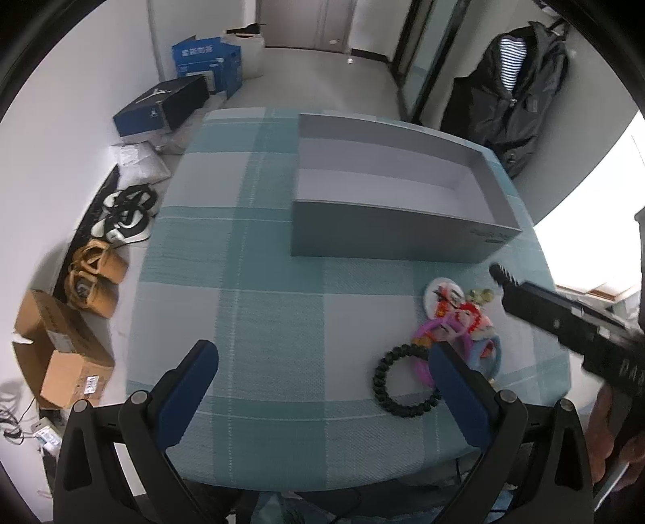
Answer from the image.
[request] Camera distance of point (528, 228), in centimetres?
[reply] 24.1 centimetres
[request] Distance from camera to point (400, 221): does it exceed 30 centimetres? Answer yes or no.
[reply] no
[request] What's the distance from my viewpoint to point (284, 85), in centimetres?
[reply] 110.0 centimetres
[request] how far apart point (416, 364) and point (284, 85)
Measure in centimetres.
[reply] 150.9 centimetres
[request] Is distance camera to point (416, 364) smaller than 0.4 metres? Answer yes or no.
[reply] yes
